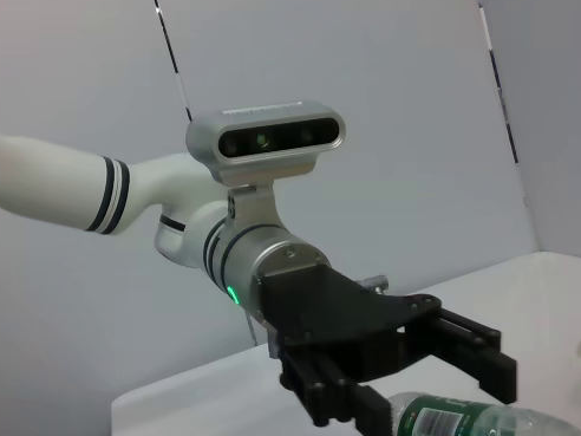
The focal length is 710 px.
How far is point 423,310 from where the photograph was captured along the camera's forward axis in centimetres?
39.3

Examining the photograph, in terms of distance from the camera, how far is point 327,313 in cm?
39.5

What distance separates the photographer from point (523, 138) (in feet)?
3.096

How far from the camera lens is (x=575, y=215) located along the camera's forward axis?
0.892 m

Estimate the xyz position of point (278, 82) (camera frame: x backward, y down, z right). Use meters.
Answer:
(-0.914, -0.174, -0.016)

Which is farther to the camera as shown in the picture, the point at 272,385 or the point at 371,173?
the point at 371,173

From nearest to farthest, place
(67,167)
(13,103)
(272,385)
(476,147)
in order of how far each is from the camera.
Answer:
(67,167) < (272,385) < (13,103) < (476,147)

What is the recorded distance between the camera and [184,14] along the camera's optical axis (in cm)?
88.9

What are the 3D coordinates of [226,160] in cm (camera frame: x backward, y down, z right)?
(-43.8, -3.6, -4.0)

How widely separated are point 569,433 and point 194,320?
1.901 feet

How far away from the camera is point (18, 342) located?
2.885 feet

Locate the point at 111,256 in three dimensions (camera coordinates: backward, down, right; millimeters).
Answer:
(-891, 49, -224)

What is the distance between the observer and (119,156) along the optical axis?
34.99 inches

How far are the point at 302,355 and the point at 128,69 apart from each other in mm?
604

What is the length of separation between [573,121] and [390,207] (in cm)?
24.3

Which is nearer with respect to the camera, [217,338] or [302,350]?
[302,350]

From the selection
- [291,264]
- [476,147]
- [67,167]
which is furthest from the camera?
[476,147]

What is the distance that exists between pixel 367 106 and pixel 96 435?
545 mm

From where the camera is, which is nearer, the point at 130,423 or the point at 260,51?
the point at 130,423

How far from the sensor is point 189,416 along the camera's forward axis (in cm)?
75.0

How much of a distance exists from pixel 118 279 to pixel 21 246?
0.402 feet

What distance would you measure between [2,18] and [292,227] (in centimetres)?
43.5

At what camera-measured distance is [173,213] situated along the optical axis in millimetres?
577
